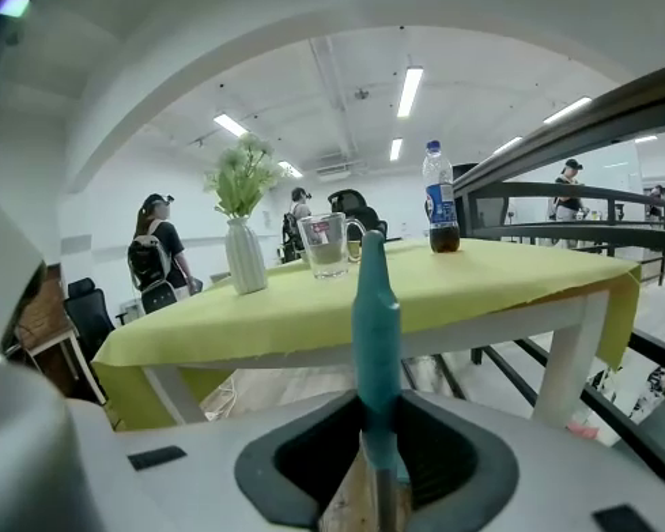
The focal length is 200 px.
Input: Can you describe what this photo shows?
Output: A gripper holds a teal object with a metal shaft in front of a table draped in a yellow-green cloth. On the table are a white vase with pale flowers, a clear glass mug and a plastic bottle with some dark liquid in it. Behind it is a bright white room with ceiling lights, black chairs and several people wearing caps.
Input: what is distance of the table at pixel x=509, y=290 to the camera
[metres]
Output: Looking through the camera, the table at pixel x=509, y=290 is about 0.13 meters away.
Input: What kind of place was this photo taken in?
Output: A large indoor room with white walls
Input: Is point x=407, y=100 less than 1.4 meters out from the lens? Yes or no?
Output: No.
